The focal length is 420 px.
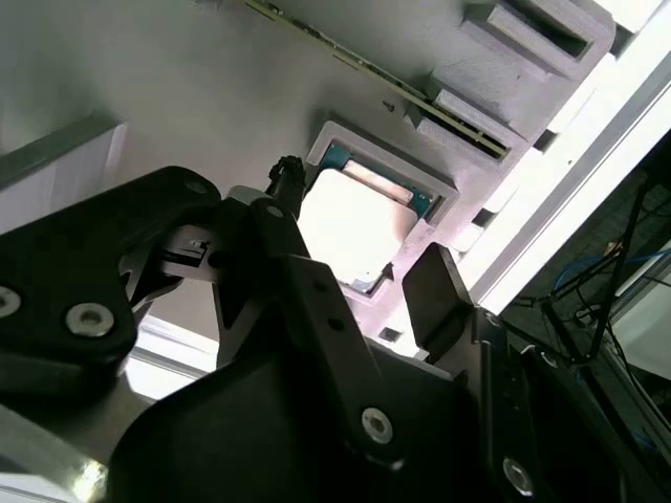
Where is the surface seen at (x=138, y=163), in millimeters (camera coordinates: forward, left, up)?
(170, 80, 35)

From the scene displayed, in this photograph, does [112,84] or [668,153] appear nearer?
[112,84]

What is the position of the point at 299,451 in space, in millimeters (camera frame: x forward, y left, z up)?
(64, 5, -31)

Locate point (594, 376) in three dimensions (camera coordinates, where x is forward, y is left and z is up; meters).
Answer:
(0.870, -0.552, -0.272)

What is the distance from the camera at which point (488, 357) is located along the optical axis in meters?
0.10

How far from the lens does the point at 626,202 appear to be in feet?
3.52

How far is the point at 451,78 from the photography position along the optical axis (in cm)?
14.8

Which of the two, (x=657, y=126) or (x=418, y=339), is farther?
(x=657, y=126)

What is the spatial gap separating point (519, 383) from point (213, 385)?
6.7cm

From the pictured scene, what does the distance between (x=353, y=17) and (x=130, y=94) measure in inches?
3.44

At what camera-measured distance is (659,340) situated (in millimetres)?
1144

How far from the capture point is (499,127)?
13.4cm

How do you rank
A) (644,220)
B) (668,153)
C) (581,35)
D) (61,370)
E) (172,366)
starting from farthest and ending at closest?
(644,220), (668,153), (172,366), (581,35), (61,370)

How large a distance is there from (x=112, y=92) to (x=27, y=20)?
0.03m

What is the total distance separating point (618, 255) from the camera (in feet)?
3.30

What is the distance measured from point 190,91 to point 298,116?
4.1cm

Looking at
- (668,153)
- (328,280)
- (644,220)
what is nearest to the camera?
(328,280)

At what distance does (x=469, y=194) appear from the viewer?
170mm

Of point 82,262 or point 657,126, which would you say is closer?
point 82,262

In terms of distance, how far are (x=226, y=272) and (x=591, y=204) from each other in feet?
0.52

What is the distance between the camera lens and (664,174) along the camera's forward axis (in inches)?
38.77

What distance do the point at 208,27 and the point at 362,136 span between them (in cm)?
6.5

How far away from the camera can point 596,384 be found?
852 mm
